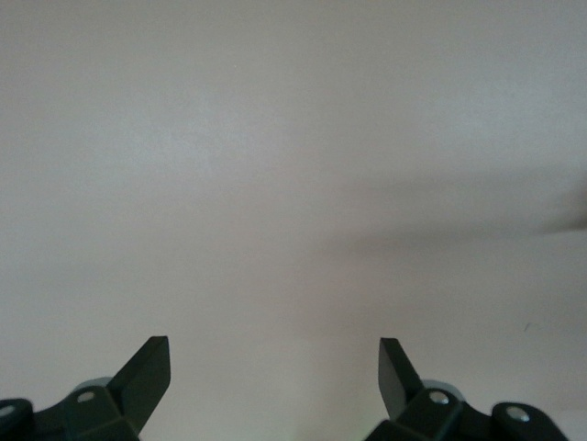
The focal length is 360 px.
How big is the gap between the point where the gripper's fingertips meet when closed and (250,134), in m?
0.474

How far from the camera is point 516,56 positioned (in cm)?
54.9

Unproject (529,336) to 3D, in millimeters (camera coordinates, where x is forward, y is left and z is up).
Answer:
(633, -419, -201)

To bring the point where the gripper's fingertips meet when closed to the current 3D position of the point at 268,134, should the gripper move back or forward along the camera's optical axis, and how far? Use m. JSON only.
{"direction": "forward", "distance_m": 0.419}

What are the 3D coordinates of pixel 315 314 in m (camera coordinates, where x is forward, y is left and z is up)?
(0.639, -0.035, -0.162)

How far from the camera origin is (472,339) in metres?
0.637

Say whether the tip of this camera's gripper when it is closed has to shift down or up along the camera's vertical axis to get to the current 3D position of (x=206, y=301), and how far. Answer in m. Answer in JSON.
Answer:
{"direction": "down", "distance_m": 0.077}

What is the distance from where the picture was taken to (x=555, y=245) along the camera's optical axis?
60.3 centimetres

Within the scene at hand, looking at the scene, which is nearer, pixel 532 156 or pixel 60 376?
pixel 532 156

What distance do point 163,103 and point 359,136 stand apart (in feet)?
1.064

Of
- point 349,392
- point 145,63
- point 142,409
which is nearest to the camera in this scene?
point 142,409

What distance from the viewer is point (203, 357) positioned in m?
0.663

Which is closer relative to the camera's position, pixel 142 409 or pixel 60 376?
pixel 142 409

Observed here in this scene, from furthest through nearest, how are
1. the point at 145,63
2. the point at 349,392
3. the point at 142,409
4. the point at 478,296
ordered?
the point at 349,392
the point at 478,296
the point at 145,63
the point at 142,409

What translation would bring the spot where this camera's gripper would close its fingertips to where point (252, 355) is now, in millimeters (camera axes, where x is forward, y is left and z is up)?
(494, 71, -180)

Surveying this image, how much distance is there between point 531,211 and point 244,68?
1.742 feet

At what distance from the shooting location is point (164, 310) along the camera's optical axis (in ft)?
2.125

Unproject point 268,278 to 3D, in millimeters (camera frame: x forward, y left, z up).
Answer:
(629, 50, -96)

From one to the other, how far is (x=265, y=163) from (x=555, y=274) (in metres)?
0.535

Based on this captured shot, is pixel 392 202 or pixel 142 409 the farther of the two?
pixel 392 202

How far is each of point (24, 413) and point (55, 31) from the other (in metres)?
0.666

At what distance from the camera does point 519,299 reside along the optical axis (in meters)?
0.621

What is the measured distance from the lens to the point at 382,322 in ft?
2.090

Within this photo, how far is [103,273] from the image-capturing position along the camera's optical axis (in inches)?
25.10

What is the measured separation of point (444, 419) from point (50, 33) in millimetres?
732

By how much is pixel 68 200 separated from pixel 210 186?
0.830 feet

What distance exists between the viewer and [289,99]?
0.572m
